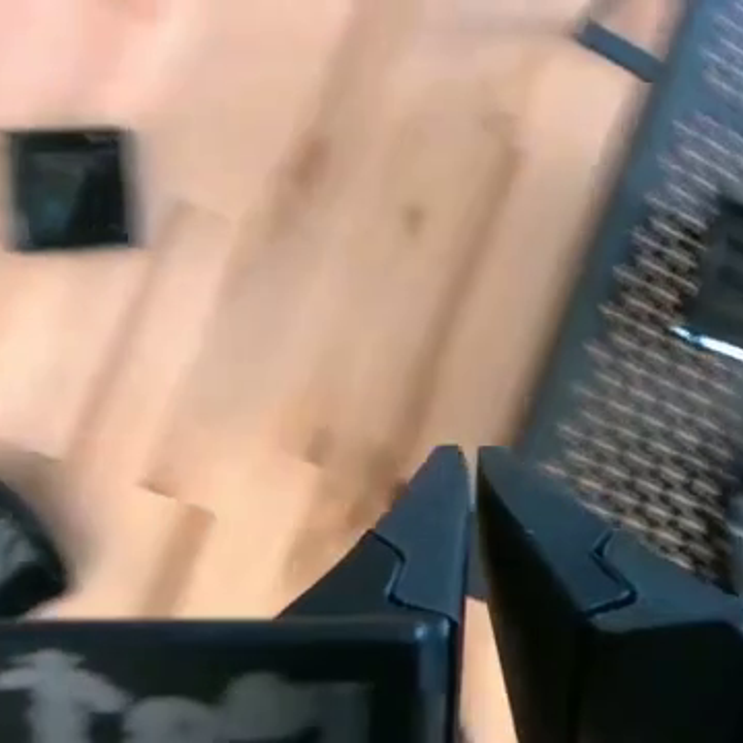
What width must the gripper clear to close on the black square mini plate at (69,166)?
Options: 5.8 cm | 9.2 cm | 3.7 cm | 14.6 cm
5.8 cm
Depth estimate for the black square mini plate at (69,166), please.
Options: 34.6 cm | 140.8 cm | 88.2 cm | 55.2 cm
34.6 cm
